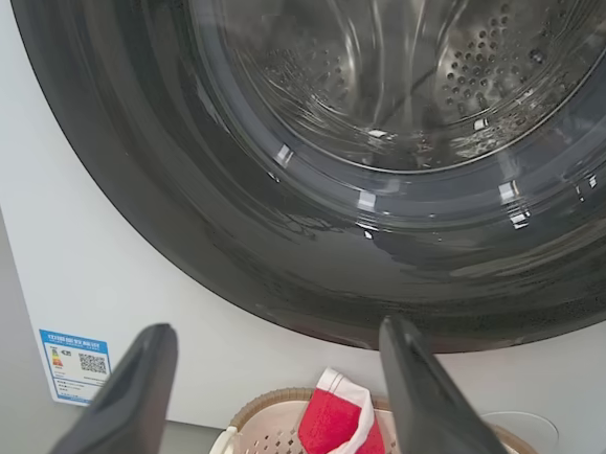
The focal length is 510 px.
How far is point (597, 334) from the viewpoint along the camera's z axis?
0.429 metres

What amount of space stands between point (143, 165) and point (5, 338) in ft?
1.289

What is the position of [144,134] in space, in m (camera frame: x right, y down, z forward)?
(-0.111, -0.065, 0.363)

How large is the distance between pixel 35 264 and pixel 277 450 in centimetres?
28.9

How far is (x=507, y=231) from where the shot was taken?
40.7 centimetres

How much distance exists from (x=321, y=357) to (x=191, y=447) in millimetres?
198

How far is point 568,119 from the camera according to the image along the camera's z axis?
37.7 cm

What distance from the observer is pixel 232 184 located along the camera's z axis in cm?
41.0

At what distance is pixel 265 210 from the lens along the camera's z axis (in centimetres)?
41.7

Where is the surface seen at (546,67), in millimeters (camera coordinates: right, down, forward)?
(175, -114, 374)

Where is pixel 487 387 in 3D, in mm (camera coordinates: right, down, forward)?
(184, 160, 491)

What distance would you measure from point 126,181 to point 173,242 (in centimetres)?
5.6

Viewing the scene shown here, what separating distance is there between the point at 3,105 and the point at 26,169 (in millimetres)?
50

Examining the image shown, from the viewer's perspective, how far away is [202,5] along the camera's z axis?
0.352m

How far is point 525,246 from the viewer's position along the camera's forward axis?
0.402 m

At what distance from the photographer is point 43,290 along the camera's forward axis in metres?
0.454

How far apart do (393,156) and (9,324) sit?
0.523 m

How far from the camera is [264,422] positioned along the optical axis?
45.9 centimetres
